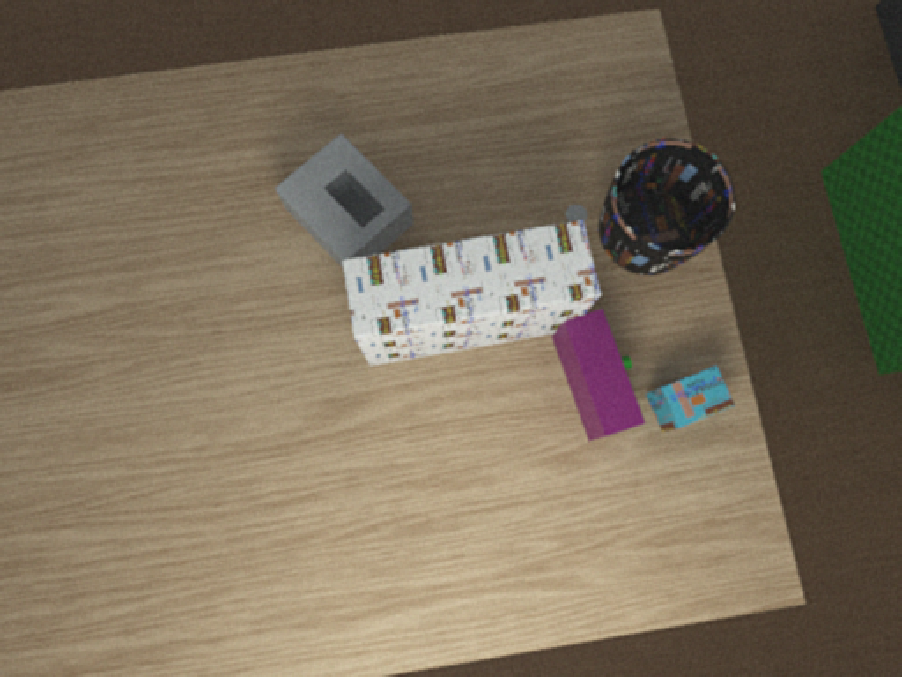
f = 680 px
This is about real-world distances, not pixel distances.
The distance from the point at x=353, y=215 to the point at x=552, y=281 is 26.3 centimeters.
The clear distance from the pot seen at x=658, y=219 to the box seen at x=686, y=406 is 11.0 centimeters.
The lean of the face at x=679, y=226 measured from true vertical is 89 deg.
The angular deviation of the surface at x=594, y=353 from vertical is 90 deg.
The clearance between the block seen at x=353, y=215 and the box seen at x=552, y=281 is 3.0 centimeters.
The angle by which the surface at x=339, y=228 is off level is 0 deg.
